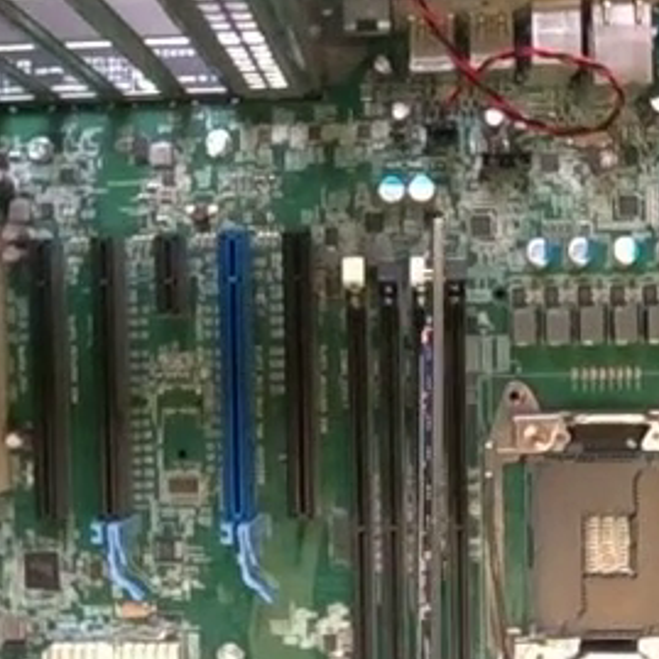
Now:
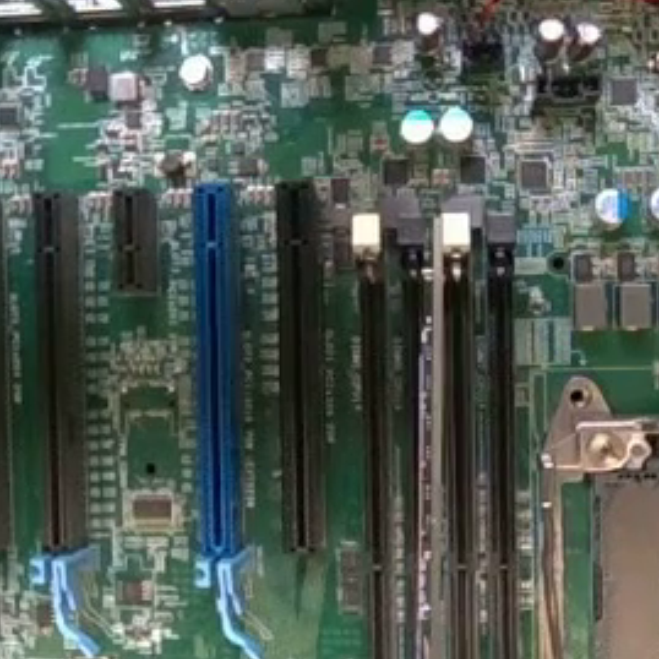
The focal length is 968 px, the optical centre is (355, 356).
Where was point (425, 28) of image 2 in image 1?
[398, 114]
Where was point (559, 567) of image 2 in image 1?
[500, 527]
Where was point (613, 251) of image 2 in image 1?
[541, 284]
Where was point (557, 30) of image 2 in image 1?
[498, 117]
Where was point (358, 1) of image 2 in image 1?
[344, 88]
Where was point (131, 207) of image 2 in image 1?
[169, 249]
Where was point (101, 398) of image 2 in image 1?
[142, 398]
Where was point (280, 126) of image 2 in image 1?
[284, 185]
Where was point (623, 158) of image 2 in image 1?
[549, 213]
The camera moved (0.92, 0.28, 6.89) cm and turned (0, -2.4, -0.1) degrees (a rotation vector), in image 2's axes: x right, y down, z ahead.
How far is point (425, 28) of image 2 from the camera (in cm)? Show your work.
Same point in image 1: (398, 114)
Lens distortion: small
Corrected for the turn = (398, 114) rotated by (0, 2.4, 0.1) degrees = (439, 113)
Shift in y = 113 - 28 = 85 px
Pixels from centre = 113 - 356 = -243 px
Depth = (focal length * move down - pixels from centre * move ahead) / shift = (968 * 0.28 - (-243) * 6.89) / 85 = (271.04 - (-1674.27)) / 85 = 1945.31 / 85 = 22.9 cm
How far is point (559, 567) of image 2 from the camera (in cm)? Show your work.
Same point in image 1: (500, 527)
Lens distortion: small
Corrected for the turn = (500, 527) rotated by (0, 2.4, 0.1) degrees = (541, 529)
Shift in y = 529 - 567 = -38 px
Pixels from centre = 529 - 356 = 173 px
Depth = (focal length * move down - pixels from centre * move ahead) / shift = (968 * 0.28 - 173 * 6.89) / (-38) = (271.04 - 1191.97) / (-38) = -920.93 / (-38) = 24.2 cm
